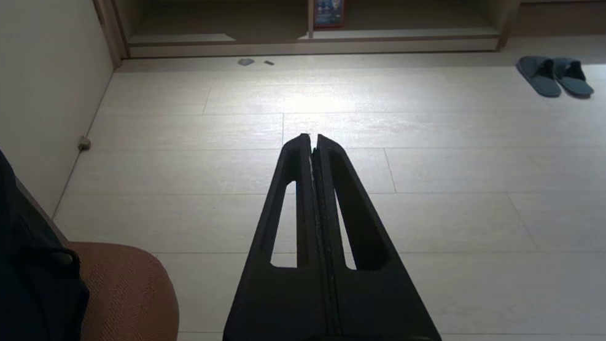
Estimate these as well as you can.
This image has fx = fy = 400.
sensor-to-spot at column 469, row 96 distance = 147 centimetres
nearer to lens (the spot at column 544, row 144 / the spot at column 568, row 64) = The spot at column 544, row 144
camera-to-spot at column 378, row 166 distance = 118 centimetres
